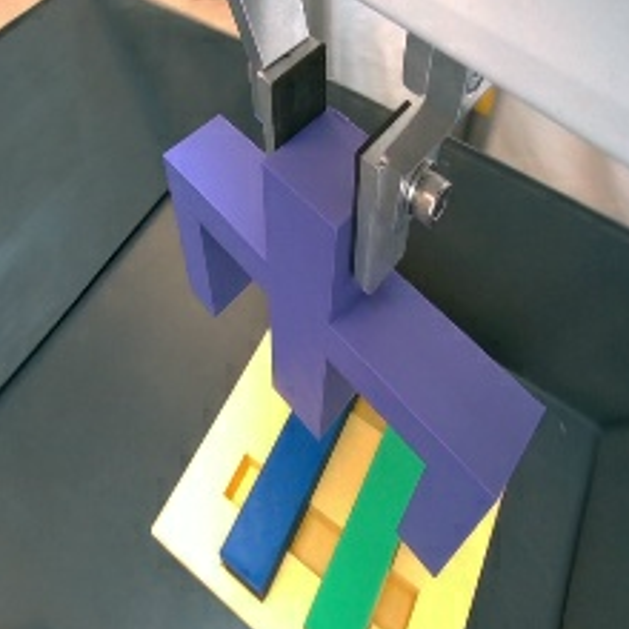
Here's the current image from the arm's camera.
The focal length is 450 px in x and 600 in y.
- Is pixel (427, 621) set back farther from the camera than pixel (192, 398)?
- No.
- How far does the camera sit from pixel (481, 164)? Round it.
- 39 cm.
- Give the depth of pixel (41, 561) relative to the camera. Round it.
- About 39 cm.
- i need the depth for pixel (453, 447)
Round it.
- I'd say 12 cm.
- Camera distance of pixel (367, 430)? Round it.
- Around 38 cm.
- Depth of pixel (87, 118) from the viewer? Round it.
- The depth is 52 cm.
